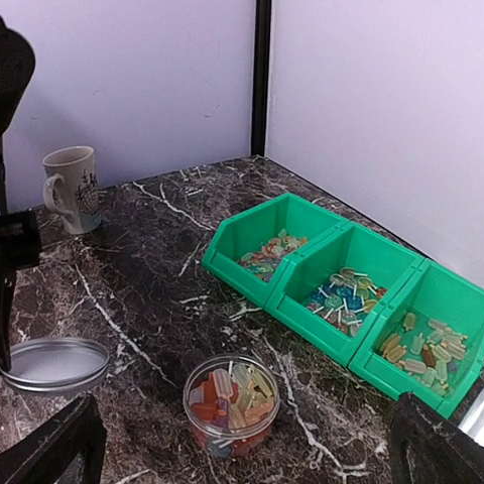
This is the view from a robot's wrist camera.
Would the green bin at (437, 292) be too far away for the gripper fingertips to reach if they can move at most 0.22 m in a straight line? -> yes
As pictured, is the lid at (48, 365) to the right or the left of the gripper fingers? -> left
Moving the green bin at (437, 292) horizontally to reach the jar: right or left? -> left
